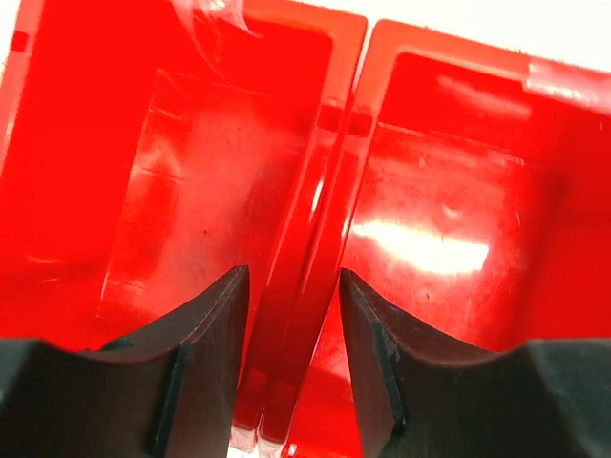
Question: How far apart are the red bins at (315, 230) and point (117, 47) in real space, point to point? A rough figure will do.
Answer: 13 cm

Question: How far is point (385, 138) away from point (130, 95)? A rough figure will do.
Answer: 13 cm

Question: How far is the red bins at (315, 230) from where the picture was taken? A rough figure will do.
Answer: 13 cm

Question: Compute the norm of the vector from point (453, 137) to point (191, 88). A rough figure will do.
Answer: 14 cm

Question: Tell me: point (419, 93) or point (130, 95), which is nearer the camera?
Answer: point (419, 93)

Question: distance from camera to point (385, 138)? A rough figure will do.
Answer: 19 cm

Question: Farther one, point (117, 47) or point (191, 88)?
Answer: point (191, 88)

Question: Give the depth of point (501, 183) relative to the camera. A rough figure will do.
Answer: 19 cm

